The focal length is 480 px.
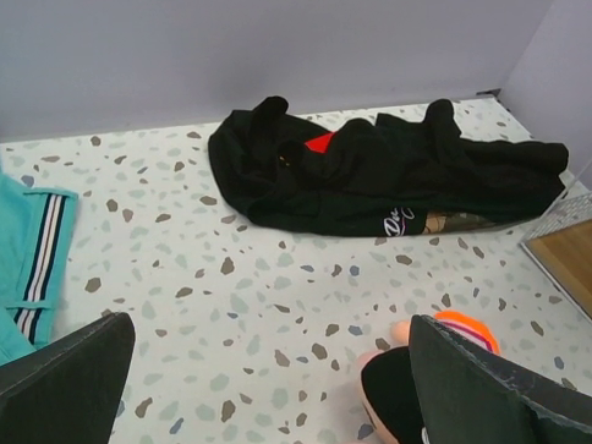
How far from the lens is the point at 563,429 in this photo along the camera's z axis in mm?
64

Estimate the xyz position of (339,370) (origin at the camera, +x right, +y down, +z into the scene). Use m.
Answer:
(0.043, 0.148, 0.470)

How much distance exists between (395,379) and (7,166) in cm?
50.0

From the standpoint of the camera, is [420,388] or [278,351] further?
[278,351]

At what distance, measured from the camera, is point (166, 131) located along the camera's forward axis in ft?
2.184

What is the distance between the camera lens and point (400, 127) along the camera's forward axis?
2.424ft

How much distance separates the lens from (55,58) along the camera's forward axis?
573 millimetres

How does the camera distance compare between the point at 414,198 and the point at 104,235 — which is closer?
the point at 104,235

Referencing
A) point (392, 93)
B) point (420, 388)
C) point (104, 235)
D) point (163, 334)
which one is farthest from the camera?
point (392, 93)

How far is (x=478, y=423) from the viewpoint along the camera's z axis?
0.092m

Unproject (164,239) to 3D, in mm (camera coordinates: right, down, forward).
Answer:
(-148, 20, 538)

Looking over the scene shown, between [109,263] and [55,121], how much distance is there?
0.244 m

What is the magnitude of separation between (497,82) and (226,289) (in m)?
0.726

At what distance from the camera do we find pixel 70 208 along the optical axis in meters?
0.527

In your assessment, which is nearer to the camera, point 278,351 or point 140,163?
point 278,351

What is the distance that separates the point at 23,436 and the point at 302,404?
382 mm

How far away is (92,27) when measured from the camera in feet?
1.857

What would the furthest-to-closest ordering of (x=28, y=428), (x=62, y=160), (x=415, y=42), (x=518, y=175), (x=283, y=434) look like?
(x=415, y=42) → (x=518, y=175) → (x=62, y=160) → (x=283, y=434) → (x=28, y=428)

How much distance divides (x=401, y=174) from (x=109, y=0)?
1.329 ft

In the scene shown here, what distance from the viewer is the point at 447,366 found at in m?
0.112

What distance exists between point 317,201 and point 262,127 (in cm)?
13.5

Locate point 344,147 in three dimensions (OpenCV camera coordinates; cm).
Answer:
(6.5, -9.9, 64.5)

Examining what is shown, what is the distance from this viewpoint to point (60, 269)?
0.480 meters
